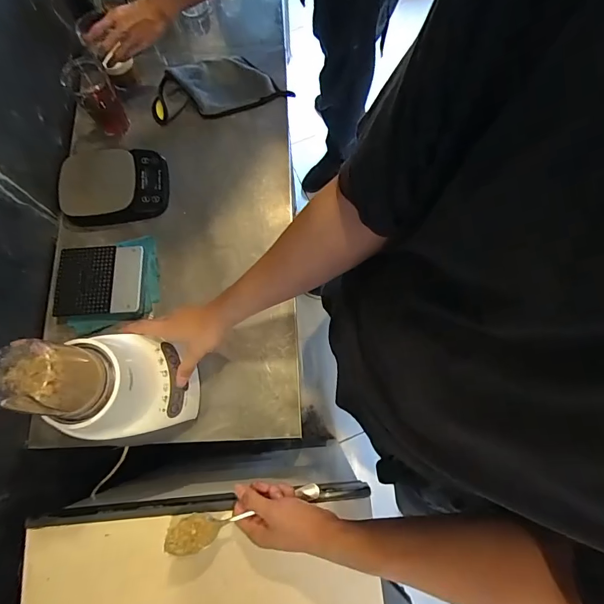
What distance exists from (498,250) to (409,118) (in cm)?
11.3

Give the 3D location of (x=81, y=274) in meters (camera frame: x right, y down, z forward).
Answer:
(-0.395, -0.050, 0.701)

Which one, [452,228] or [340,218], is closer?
[452,228]

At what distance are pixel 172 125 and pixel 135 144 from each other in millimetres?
86

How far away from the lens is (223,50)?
85.5cm

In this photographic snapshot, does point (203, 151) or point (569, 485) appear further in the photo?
point (203, 151)

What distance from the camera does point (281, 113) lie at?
826 millimetres

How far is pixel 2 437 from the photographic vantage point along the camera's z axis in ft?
1.98

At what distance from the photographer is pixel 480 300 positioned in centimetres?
24.4

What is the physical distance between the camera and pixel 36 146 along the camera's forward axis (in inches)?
27.72

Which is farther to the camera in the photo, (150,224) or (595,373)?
(150,224)

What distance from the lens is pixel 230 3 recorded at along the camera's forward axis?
923 millimetres

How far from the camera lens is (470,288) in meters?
0.25

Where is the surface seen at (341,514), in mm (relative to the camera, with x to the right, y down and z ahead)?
(52, 280, 515)

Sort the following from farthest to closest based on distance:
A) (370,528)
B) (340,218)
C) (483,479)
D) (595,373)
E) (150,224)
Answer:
(150,224) → (370,528) → (340,218) → (483,479) → (595,373)

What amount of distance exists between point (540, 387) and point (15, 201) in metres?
0.79

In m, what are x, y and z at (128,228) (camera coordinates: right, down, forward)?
(-0.337, -0.143, 0.757)

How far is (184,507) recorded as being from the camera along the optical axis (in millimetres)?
551

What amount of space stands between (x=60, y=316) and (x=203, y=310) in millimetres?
326

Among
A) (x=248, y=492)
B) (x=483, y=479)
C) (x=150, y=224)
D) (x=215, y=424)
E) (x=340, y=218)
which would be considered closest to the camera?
(x=483, y=479)

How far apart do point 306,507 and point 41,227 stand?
0.66m

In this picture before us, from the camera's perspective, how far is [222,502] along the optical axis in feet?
1.83

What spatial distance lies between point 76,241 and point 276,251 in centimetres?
50.0
